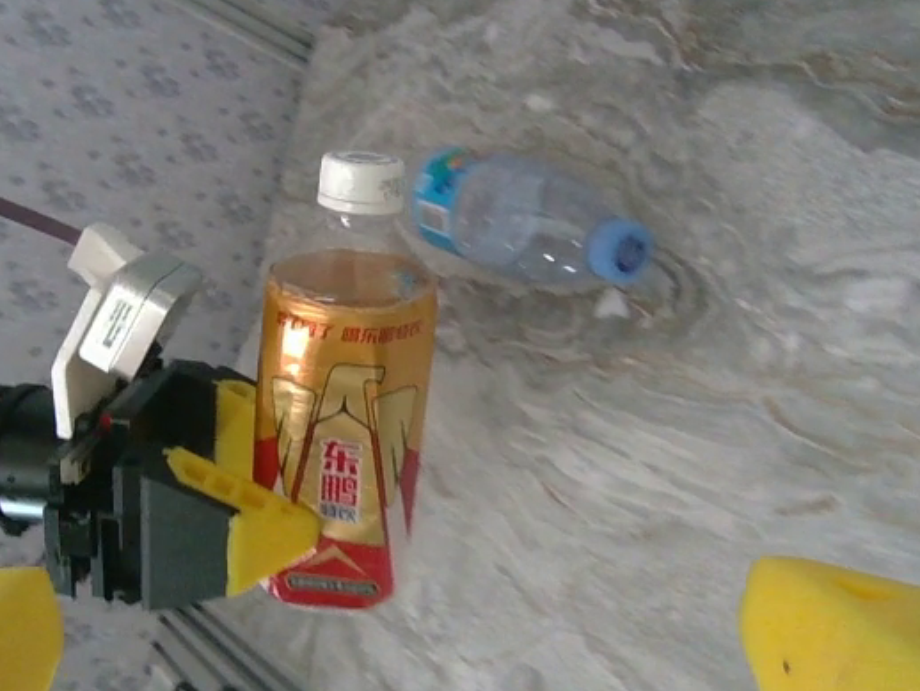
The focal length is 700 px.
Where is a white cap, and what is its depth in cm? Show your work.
Position in the image: (361, 182)
Opposite edges: (320, 182), (404, 182)
Size in pixels = 404 - 320 = 84 px
Real size: about 2.9 cm
Distance = focal length * real size / size in pixels = 700 * 2.9 / 84 = 24.2 cm
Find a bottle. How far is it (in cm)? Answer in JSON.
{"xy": [348, 301], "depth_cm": 24.0}
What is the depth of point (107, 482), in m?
0.267
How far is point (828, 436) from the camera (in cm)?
28.5
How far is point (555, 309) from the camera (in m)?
0.429
